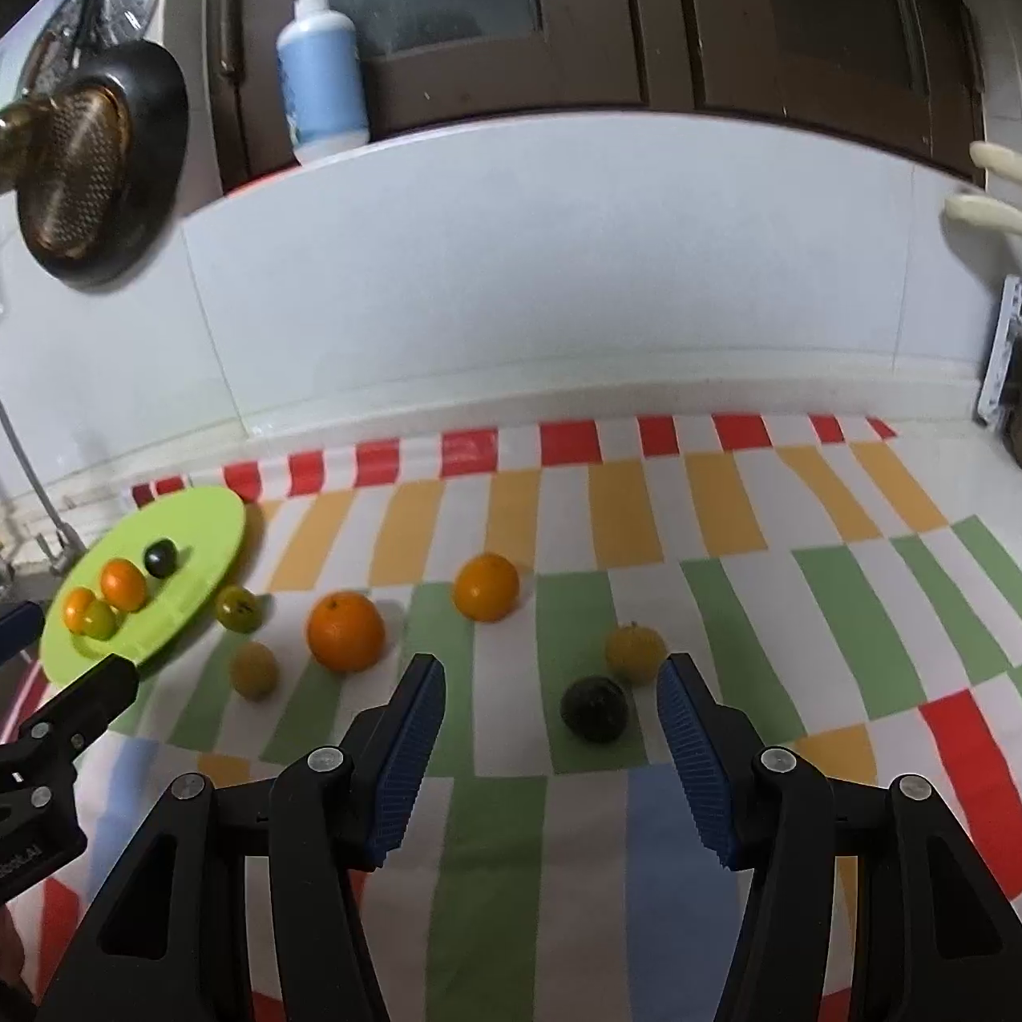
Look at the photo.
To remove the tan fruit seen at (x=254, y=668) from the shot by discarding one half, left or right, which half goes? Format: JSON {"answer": "left"}
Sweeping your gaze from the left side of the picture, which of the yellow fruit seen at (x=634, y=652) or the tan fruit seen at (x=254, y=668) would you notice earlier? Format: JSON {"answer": "the tan fruit"}
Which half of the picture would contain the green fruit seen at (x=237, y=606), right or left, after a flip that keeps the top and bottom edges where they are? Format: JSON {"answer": "right"}
